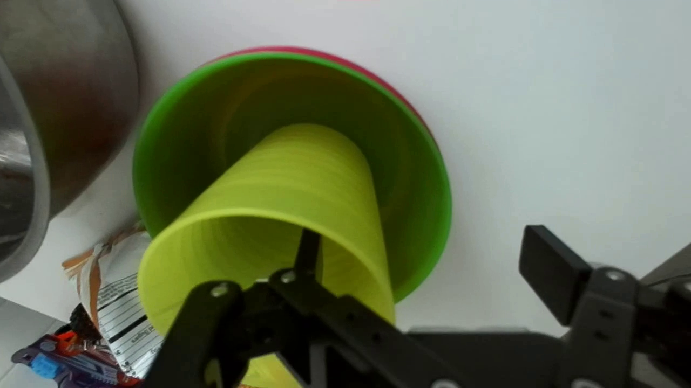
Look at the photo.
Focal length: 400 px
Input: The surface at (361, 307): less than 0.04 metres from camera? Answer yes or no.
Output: No.
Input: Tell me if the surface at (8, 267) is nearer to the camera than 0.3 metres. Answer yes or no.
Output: Yes.
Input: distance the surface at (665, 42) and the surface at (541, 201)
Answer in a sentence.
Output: I'd say 0.080 metres.
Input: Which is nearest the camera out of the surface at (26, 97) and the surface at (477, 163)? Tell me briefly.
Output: The surface at (26, 97), I think.
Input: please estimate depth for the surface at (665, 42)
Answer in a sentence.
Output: It's roughly 0.154 metres from the lens.
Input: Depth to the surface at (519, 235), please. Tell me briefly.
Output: Maybe 0.206 metres.
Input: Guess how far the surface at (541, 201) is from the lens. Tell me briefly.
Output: 0.194 metres from the camera.
